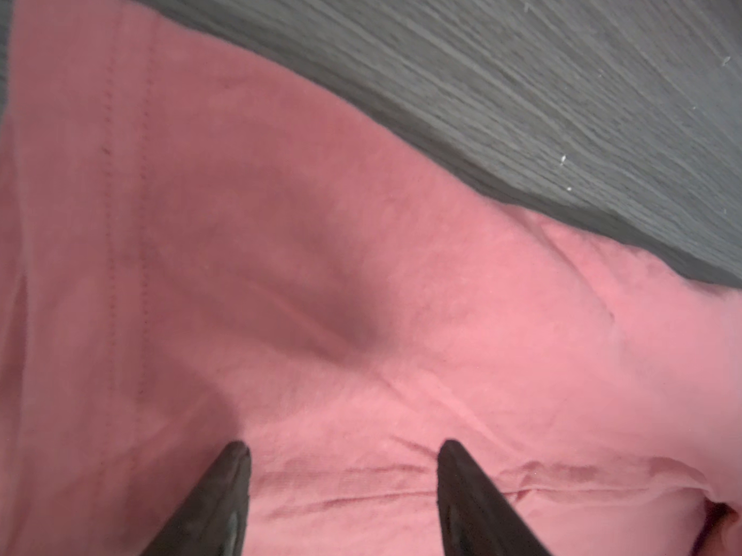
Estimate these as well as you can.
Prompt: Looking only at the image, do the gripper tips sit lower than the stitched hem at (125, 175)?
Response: Yes.

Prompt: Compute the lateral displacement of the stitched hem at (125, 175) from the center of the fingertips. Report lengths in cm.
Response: left by 4.9

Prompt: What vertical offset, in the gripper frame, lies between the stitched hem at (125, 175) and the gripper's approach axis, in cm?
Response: up by 6.7

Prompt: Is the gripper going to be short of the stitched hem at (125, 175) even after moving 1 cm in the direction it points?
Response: Yes.

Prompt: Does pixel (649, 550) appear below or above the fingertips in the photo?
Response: Below.

